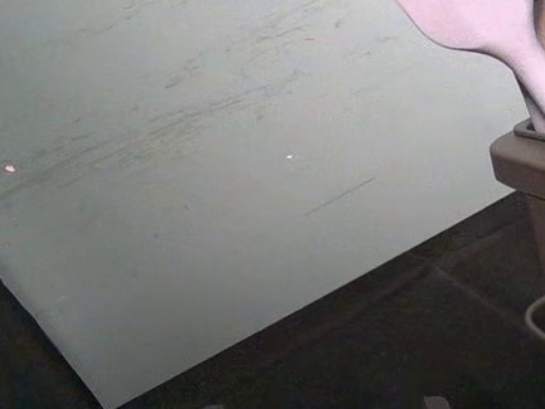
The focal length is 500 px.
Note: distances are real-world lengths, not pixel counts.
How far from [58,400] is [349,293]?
1.505ft

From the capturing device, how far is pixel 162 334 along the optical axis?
743mm

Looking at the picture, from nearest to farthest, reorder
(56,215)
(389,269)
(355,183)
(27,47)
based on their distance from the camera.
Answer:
1. (389,269)
2. (27,47)
3. (56,215)
4. (355,183)

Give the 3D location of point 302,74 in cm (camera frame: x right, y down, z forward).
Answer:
(4.3, -18.0, 69.7)

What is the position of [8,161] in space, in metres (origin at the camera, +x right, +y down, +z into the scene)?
(-0.325, -0.052, 0.634)

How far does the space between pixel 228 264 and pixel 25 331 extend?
0.28m

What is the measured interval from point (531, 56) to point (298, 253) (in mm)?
619

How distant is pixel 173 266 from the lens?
0.72 m

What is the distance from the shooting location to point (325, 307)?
0.42 meters

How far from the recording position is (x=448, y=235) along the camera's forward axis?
44.0 centimetres

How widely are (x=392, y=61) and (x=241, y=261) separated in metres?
0.37

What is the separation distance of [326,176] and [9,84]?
0.43 metres

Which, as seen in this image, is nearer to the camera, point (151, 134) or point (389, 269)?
point (389, 269)

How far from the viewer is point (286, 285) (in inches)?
30.55

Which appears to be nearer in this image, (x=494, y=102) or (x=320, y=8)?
(x=320, y=8)

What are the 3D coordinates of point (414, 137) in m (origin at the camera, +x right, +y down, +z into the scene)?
(0.222, -0.104, 0.765)

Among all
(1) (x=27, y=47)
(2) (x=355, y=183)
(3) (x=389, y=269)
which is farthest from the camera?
(2) (x=355, y=183)

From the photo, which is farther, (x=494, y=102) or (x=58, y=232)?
(x=494, y=102)

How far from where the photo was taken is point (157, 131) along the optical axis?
66.8 centimetres

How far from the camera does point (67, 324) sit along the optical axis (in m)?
0.70

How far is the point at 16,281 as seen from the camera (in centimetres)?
67.2

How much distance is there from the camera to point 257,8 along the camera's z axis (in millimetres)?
660

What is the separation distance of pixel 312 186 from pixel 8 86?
1.355ft
